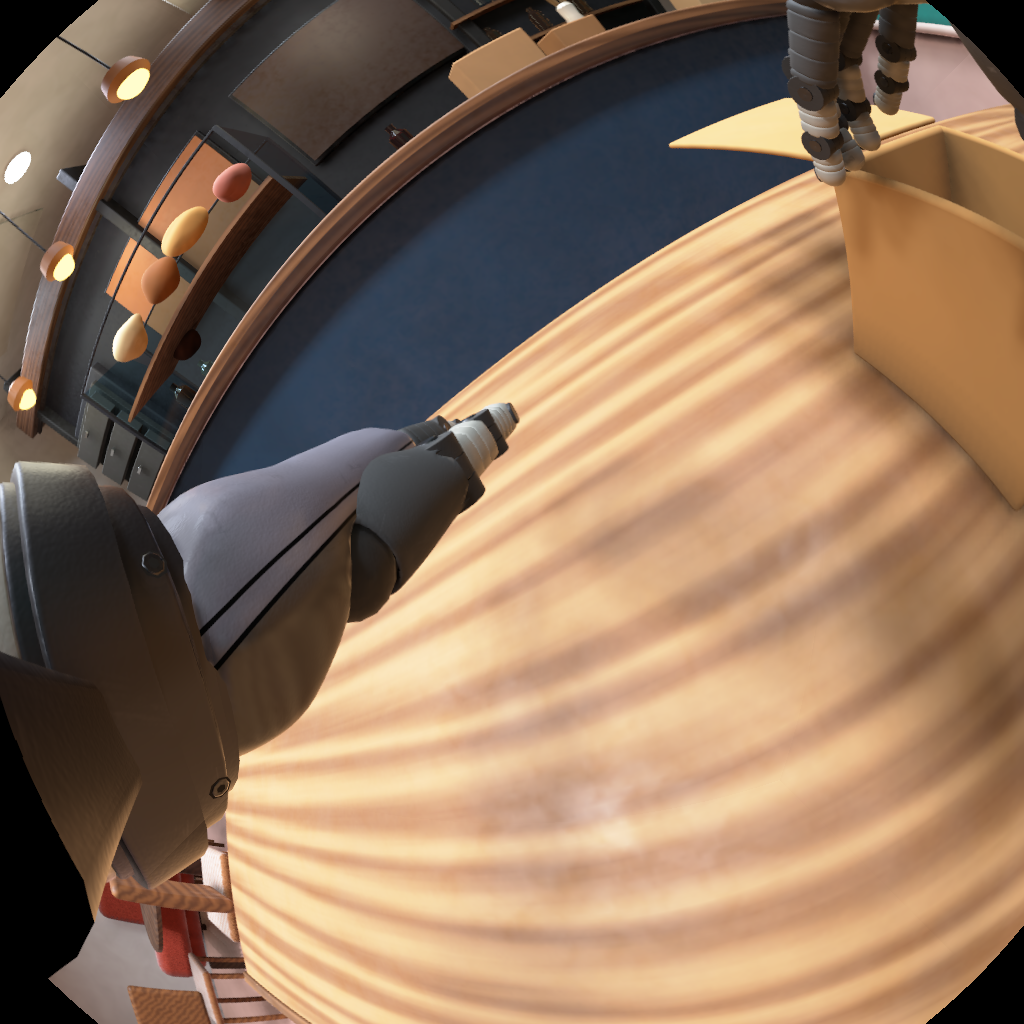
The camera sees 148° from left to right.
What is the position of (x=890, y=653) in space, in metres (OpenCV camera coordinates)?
(0.183, 0.068, 0.120)

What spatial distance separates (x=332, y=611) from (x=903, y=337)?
28.8 cm

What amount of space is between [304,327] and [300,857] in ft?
5.017

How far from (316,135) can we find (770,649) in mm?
2958

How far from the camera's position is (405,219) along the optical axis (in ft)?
3.420

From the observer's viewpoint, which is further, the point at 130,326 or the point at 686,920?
the point at 130,326

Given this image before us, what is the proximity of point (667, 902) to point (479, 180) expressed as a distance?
157.4 centimetres

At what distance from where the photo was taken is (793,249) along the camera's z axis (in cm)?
26.0

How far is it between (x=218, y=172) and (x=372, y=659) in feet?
9.931

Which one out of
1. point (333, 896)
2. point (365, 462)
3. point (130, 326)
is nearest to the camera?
point (365, 462)

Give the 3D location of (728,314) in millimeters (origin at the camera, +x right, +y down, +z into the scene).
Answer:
(188, -171, 279)

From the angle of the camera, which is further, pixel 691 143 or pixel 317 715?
pixel 317 715

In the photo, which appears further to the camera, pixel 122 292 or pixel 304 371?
pixel 122 292

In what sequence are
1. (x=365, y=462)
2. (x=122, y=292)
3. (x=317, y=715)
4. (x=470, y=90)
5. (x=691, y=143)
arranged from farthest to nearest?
(x=122, y=292)
(x=470, y=90)
(x=317, y=715)
(x=691, y=143)
(x=365, y=462)

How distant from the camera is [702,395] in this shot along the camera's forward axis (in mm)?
262

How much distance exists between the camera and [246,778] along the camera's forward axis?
0.399m

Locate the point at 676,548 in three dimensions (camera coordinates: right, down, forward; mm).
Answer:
(99, 22, 225)

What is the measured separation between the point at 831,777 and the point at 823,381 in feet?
0.785

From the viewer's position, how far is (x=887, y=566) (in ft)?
0.453

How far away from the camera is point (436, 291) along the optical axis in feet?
4.147

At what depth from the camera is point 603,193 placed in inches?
42.39

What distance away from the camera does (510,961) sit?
5.25 inches

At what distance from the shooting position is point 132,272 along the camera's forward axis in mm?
1517
